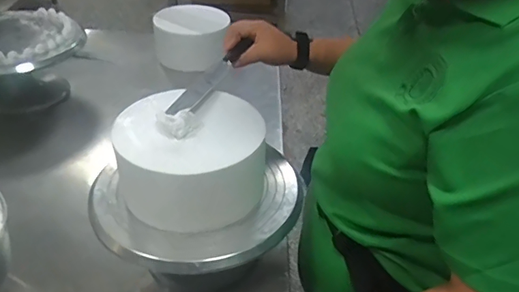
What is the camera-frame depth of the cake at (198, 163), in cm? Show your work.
Opposite edges: (112, 147), (265, 147)
Real size across the line of sight ≈ 20.2 cm
Size in the image = 265 - 112 = 153 px
Focal length ≈ 470 px
Distance from the camera = focal length × real size / size in the image = 470 × 20.2 / 153 = 62.1 cm
